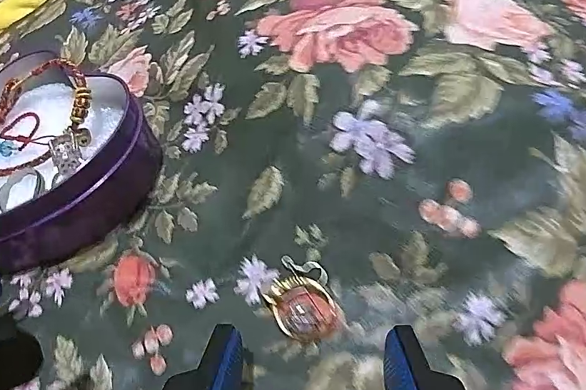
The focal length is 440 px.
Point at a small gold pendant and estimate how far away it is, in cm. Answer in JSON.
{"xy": [300, 301], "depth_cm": 14.1}
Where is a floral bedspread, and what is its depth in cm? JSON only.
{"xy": [450, 69], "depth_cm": 14.9}
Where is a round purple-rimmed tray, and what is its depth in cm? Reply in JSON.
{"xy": [105, 192], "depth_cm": 14.3}
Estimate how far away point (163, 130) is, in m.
0.179
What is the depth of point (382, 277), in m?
0.139
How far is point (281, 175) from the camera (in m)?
0.152
